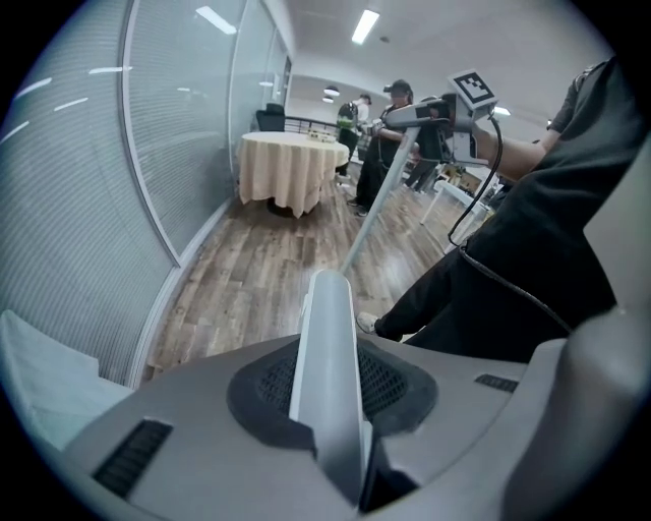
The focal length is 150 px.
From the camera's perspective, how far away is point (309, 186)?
3.795 ft

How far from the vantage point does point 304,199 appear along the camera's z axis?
49.06 inches

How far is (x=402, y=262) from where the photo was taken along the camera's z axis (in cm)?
146.5

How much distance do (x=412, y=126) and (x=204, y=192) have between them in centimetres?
147.7

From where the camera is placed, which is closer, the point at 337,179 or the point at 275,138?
the point at 275,138

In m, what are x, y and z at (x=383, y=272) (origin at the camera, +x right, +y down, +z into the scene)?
(0.497, 0.112, 1.306)

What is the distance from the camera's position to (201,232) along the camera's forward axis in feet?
3.600

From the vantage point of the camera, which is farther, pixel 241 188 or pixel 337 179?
pixel 337 179

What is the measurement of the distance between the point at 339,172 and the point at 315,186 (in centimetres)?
203.5

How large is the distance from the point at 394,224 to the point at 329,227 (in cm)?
100.9

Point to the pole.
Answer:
[378, 204]

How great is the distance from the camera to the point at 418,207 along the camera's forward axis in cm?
286.6

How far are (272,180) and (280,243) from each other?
20.21 inches

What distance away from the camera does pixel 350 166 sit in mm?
3719

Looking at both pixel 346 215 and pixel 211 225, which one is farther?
pixel 346 215

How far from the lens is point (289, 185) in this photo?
3.633 ft

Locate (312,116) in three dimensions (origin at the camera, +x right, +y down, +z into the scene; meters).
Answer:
(-0.401, -3.910, 3.293)

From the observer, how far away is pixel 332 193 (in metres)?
2.232
